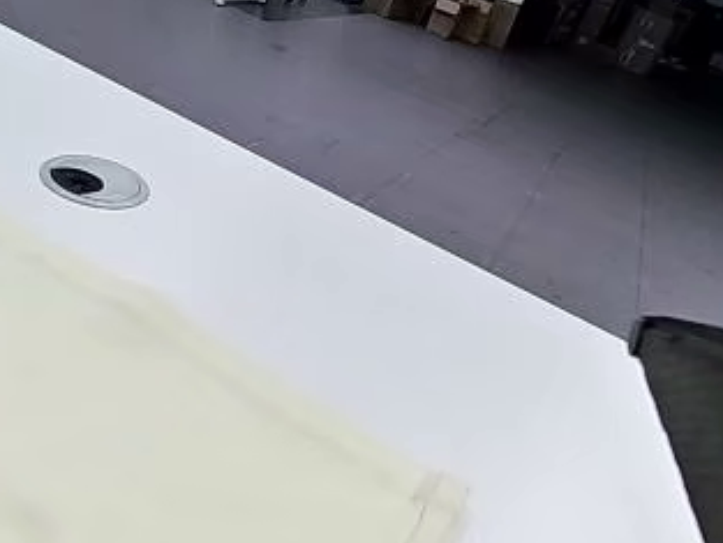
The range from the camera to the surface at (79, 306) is 286 millimetres.
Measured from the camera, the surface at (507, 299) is 424 millimetres away.
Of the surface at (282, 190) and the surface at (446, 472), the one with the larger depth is the surface at (282, 190).
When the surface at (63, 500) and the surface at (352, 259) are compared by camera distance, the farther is the surface at (352, 259).
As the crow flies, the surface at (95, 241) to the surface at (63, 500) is 156 millimetres.
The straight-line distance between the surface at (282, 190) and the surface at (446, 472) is 234 millimetres.
